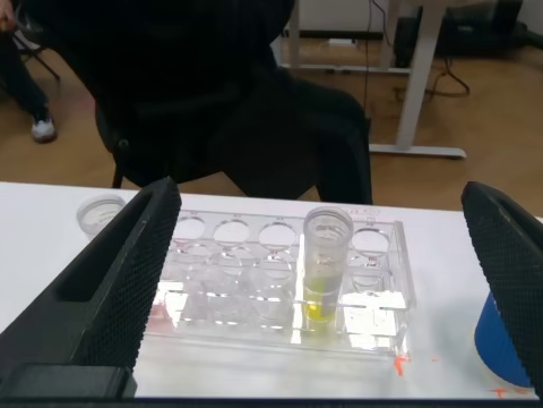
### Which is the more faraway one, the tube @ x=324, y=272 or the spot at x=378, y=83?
spot at x=378, y=83

